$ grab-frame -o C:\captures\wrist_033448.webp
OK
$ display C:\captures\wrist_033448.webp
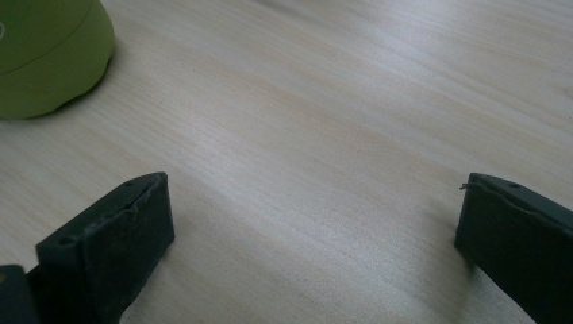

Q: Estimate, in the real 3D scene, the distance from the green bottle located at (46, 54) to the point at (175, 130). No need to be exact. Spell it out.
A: Five centimetres
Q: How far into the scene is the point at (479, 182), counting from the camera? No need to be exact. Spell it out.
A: Seven centimetres
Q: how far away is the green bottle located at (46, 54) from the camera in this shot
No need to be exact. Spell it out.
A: Ten centimetres
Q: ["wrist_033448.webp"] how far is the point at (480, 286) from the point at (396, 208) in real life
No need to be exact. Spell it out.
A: Three centimetres
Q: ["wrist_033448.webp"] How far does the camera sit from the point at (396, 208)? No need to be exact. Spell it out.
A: Ten centimetres
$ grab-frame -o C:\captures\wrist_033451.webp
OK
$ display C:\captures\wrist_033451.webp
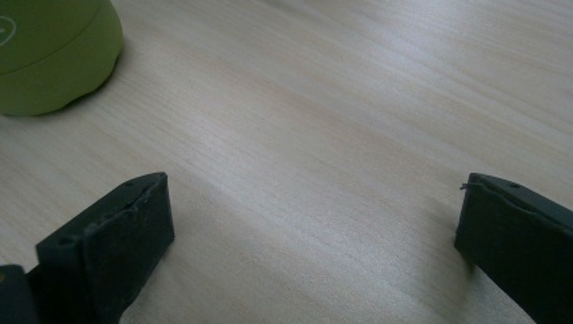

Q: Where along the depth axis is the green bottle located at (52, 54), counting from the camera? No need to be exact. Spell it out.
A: Ten centimetres
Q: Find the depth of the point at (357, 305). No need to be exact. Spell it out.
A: Nine centimetres
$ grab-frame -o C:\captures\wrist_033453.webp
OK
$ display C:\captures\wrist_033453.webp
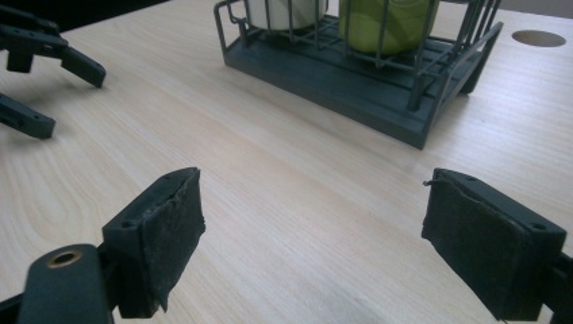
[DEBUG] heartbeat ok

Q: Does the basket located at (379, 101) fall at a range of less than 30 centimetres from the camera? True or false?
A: True
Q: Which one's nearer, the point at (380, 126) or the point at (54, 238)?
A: The point at (54, 238)
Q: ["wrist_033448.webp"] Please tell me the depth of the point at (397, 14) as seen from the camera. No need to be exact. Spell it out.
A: Fifteen centimetres
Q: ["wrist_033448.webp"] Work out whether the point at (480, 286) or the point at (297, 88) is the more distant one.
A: The point at (297, 88)
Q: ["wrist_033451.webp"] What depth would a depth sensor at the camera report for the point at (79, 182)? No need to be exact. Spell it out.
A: Eleven centimetres
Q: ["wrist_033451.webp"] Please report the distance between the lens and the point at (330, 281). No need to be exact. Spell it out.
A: Nine centimetres
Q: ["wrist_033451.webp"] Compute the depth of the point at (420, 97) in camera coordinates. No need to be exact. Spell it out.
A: Twelve centimetres
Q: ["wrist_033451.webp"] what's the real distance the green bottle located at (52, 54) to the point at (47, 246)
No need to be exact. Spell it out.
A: Eight centimetres
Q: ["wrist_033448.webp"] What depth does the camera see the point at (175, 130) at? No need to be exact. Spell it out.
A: Twelve centimetres
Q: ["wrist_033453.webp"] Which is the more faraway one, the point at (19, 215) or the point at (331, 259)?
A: The point at (19, 215)
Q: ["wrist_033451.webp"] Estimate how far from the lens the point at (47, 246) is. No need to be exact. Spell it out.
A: Five centimetres
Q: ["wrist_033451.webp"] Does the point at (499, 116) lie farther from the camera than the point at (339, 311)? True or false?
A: True
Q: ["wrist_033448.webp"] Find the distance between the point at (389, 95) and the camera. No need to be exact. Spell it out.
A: Twelve centimetres
